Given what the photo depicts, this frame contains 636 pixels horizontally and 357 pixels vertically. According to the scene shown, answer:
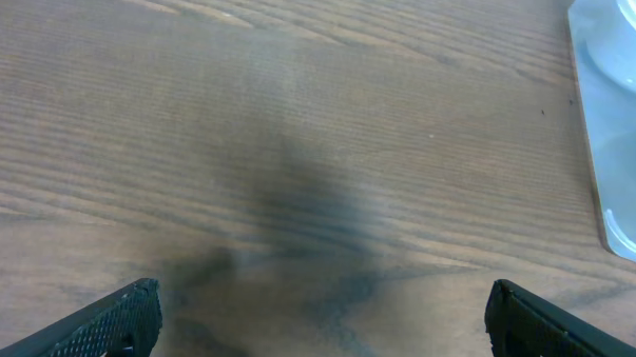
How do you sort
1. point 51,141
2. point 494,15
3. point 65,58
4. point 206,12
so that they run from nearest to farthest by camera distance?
point 51,141, point 65,58, point 206,12, point 494,15

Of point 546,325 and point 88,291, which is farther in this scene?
point 88,291

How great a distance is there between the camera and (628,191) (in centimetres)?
26.5

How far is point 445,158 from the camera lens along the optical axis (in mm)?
252

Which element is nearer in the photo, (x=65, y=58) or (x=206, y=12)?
(x=65, y=58)

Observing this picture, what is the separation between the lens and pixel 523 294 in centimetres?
8.1

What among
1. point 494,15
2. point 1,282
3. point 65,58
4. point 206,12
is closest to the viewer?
point 1,282

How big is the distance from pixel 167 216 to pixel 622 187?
0.33m

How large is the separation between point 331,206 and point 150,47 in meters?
0.18

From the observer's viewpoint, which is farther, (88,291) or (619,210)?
(619,210)

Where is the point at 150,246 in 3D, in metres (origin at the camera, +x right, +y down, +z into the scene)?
(-0.093, 0.038, 0.189)

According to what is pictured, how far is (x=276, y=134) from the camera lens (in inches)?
9.35

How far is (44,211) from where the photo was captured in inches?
7.45

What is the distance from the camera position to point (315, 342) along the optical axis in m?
0.18

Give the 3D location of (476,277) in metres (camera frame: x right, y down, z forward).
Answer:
(0.099, 0.062, 0.212)

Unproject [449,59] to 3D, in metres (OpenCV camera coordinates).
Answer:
(0.118, -0.107, 0.304)

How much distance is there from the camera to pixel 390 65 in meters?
0.29

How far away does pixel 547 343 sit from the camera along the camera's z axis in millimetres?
68

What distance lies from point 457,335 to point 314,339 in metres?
0.08

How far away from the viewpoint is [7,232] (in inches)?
7.13

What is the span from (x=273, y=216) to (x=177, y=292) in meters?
0.07

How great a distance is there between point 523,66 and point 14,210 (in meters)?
0.40

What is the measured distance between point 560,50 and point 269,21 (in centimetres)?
28.9
